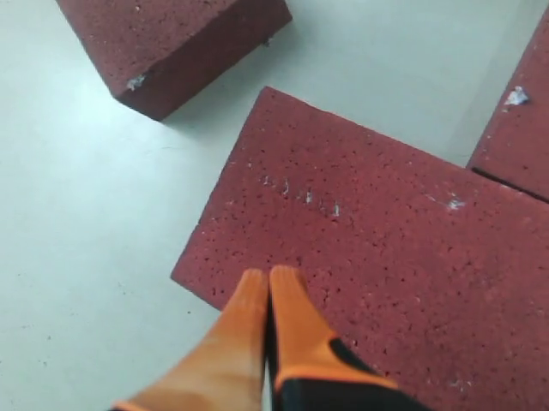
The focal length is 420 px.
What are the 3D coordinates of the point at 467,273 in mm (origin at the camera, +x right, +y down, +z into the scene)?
(88, 38, 192)

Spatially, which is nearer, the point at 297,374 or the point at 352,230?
the point at 297,374

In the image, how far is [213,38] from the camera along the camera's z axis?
0.825 ft

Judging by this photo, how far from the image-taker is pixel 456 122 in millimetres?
245

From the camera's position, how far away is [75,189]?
316mm

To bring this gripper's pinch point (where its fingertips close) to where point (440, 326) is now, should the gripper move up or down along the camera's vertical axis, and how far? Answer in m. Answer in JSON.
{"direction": "down", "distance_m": 0.030}

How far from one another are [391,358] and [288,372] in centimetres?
14.5

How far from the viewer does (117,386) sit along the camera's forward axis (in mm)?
288

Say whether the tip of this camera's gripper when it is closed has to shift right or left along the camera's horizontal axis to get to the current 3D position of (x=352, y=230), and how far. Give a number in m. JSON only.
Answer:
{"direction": "right", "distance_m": 0.040}

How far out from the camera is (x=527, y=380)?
0.18 m

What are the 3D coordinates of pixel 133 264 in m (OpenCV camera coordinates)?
(-0.097, 0.052, 0.294)

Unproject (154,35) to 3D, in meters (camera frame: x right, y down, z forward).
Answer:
(-0.068, -0.089, 0.246)

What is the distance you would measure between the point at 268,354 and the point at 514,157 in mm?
153

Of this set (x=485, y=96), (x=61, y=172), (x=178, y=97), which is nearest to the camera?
(x=485, y=96)

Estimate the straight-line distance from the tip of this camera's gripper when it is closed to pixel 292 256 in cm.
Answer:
9.4

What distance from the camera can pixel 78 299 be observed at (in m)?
0.30

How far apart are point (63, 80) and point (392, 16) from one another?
0.812 feet

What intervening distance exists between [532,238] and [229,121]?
18.6cm

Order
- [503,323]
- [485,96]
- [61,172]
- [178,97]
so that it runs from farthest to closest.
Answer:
[61,172] → [178,97] → [485,96] → [503,323]

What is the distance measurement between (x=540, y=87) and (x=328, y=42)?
126mm

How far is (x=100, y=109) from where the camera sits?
0.32 meters

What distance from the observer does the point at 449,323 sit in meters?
0.19

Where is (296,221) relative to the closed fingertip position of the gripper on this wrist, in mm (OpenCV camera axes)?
(13, -15, 95)

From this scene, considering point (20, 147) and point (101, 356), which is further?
point (20, 147)

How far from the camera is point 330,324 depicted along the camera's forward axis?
0.20 meters

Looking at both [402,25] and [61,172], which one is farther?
[61,172]

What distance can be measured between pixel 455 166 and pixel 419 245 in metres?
0.04
